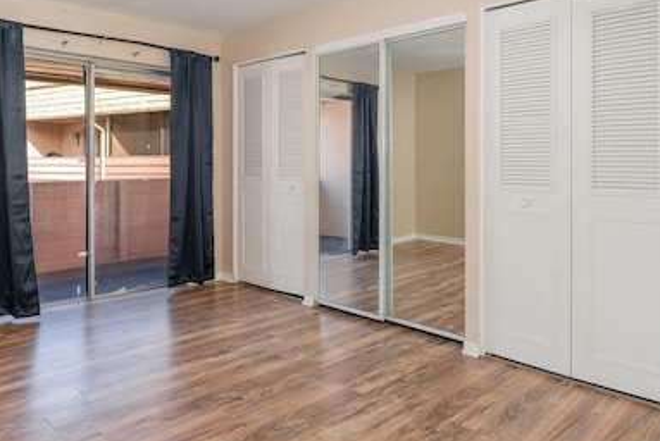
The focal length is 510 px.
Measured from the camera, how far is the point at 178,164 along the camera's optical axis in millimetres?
4692

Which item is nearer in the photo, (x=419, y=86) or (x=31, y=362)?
(x=31, y=362)

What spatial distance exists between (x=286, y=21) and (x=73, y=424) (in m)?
3.53

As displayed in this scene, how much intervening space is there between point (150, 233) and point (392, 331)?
2393 millimetres

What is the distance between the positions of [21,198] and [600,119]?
12.5 ft

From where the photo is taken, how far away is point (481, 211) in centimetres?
345

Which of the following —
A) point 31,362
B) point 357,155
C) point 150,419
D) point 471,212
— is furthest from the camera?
point 357,155

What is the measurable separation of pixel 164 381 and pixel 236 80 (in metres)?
3.12

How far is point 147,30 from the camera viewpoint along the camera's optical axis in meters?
4.39

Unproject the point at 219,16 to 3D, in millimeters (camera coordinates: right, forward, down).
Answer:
(-979, 4322, -1818)

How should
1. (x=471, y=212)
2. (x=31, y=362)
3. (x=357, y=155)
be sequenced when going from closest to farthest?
(x=31, y=362) → (x=471, y=212) → (x=357, y=155)

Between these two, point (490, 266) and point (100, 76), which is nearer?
point (490, 266)

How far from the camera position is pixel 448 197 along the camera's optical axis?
374cm

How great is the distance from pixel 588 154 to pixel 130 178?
11.7ft

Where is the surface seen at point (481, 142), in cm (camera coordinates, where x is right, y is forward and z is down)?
(93, 341, -51)

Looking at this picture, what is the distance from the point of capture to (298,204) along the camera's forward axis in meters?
4.61

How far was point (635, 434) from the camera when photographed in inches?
105

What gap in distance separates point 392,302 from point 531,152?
4.94 feet

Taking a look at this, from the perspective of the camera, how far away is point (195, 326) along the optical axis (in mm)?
3799

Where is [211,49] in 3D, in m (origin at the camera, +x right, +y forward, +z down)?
(-1.21, 4.95, -1.74)

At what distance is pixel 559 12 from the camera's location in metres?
3.03

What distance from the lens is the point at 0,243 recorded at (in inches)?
139

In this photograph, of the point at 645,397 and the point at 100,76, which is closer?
the point at 645,397
